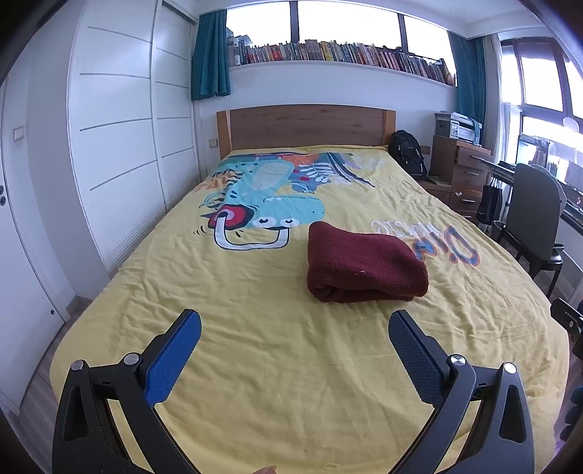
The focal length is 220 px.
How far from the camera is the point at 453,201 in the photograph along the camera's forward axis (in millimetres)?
1598

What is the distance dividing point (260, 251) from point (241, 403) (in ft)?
1.344

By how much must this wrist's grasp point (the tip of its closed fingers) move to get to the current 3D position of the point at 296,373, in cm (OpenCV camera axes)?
(0.6, 17.2, 18.5)

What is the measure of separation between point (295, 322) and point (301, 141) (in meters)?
1.708

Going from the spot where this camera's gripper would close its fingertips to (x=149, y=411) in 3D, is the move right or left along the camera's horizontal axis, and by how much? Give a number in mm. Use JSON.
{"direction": "left", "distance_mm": 42}

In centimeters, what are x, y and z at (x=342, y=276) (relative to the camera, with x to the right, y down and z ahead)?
(9.4, 6.0, 41.0)

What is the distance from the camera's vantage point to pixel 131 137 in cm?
92.4

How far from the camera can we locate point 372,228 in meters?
0.704

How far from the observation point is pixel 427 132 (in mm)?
1675

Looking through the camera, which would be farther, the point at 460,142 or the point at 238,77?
the point at 238,77

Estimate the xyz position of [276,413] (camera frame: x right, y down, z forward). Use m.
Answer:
(-0.023, 0.246, 0.257)

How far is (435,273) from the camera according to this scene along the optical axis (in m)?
0.491

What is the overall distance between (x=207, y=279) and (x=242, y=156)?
1318 mm

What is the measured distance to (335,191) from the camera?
1.053 metres

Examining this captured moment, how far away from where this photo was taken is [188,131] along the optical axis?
1669mm

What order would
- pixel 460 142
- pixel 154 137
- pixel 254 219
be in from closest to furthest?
pixel 254 219 → pixel 154 137 → pixel 460 142

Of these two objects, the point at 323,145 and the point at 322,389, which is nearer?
the point at 322,389

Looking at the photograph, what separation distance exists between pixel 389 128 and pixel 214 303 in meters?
1.963

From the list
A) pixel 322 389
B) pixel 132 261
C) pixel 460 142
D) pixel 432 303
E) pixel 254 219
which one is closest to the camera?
pixel 322 389

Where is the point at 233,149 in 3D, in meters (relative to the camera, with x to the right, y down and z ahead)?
(-0.528, -0.853, 1.821)

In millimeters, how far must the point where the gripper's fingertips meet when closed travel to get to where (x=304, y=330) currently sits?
288

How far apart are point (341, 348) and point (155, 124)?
5.329 feet

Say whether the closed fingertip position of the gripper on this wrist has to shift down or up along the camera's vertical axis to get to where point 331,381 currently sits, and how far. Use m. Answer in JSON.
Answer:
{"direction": "down", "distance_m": 0.180}

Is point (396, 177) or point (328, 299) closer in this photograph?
point (328, 299)

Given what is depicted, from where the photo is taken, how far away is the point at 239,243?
2.158ft

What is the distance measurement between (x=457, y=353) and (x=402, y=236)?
431 millimetres

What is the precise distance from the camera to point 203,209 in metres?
0.932
